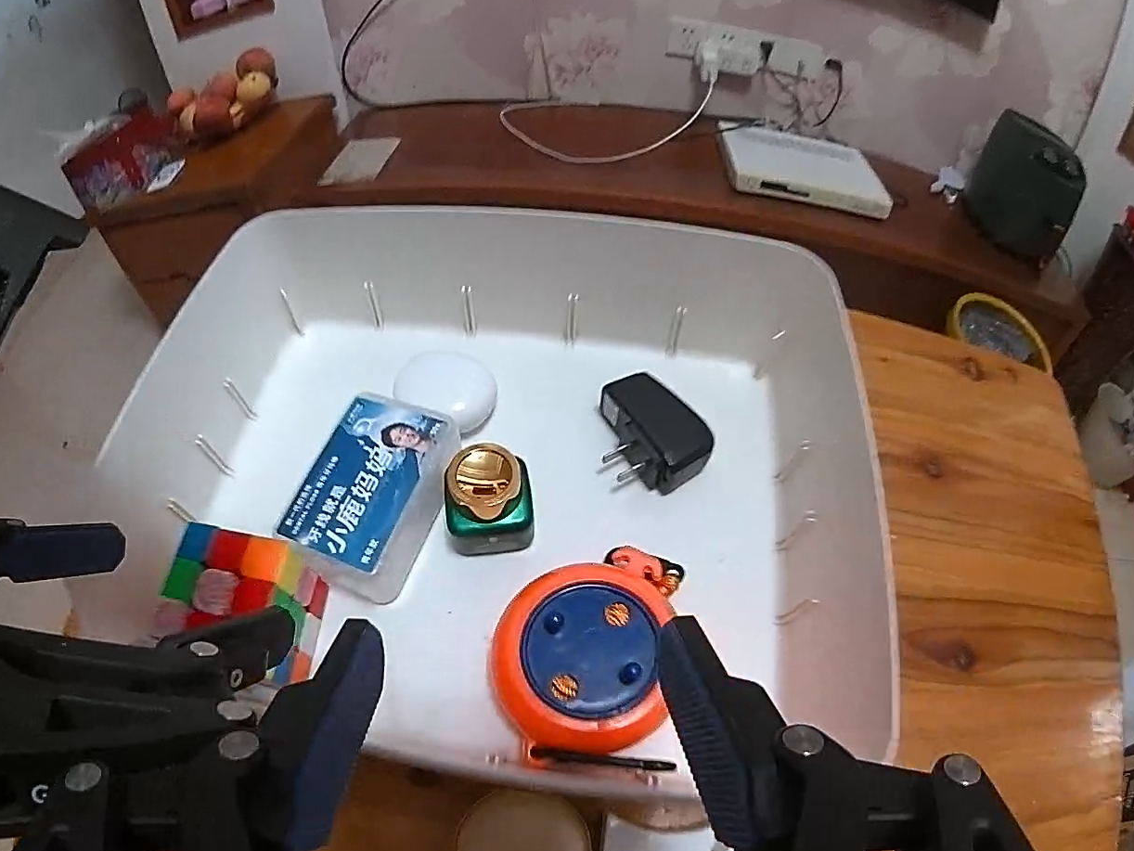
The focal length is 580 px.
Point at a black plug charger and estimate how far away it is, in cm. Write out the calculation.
Pixel: (654, 429)
Opposite edges: (601, 392), (688, 479)
Apparent size = sqrt((688 - 601)**2 + (479 - 392)**2) = 123 px
Real size ~ 6.1 cm
Depth = focal length * real size / apparent size = 580 * 6.1 / 123 = 28.8 cm
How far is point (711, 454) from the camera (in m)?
0.283
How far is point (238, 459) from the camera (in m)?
0.292
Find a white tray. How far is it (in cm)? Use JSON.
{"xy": [515, 225], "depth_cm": 26.2}
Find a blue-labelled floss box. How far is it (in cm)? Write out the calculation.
Pixel: (376, 494)
Opposite edges: (326, 579), (417, 404)
Apparent size = sqrt((417 - 326)**2 + (579 - 404)**2) = 197 px
Real size ~ 9.0 cm
Depth = focal length * real size / apparent size = 580 * 9.0 / 197 = 26.5 cm
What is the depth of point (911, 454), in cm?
28.0
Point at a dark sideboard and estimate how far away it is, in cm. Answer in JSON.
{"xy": [608, 169], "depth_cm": 91.5}
